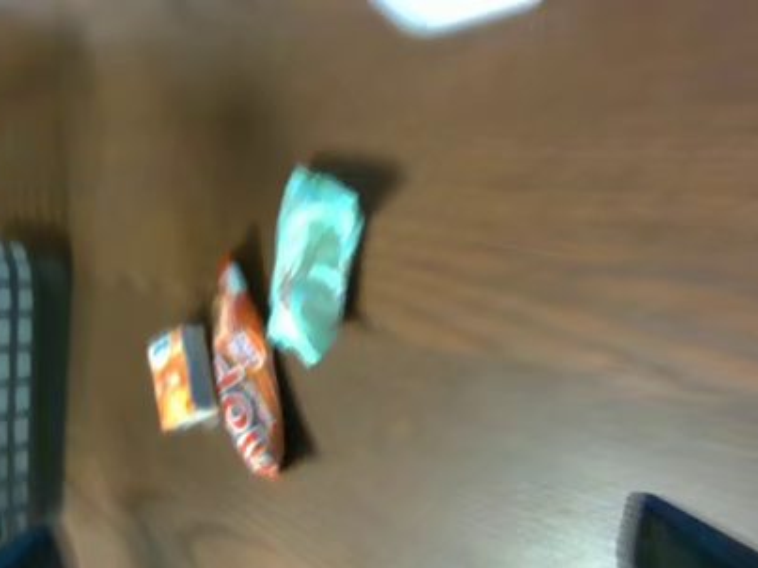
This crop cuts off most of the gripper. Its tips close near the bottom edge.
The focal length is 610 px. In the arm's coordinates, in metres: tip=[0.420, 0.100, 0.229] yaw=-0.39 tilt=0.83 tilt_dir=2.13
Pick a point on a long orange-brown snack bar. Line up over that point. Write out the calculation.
Long orange-brown snack bar: pixel (247, 384)
Spot straight below the gripper: (682, 423)
Offset right in the image ~ -0.274 m
Offset up in the image ~ 0.005 m
Image right, in the arm's axes = (cos(yaw), sin(yaw)) = (cos(-0.39), sin(-0.39)) = (0.925, -0.380)
Image up, in the arm's axes = (-sin(yaw), cos(yaw)) = (0.380, 0.925)
Move = offset right * image right + offset up * image up = -0.274 * (0.925, -0.380) + 0.005 * (0.380, 0.925) = (-0.252, 0.109) m
Goal = tip + move = (0.420, 0.100) + (-0.252, 0.109) = (0.168, 0.209) m
Distance to move = sqrt((-0.252)**2 + 0.109**2) = 0.275 m
Lined up already (within 0.02 m)? 0.275 >= 0.02, so no
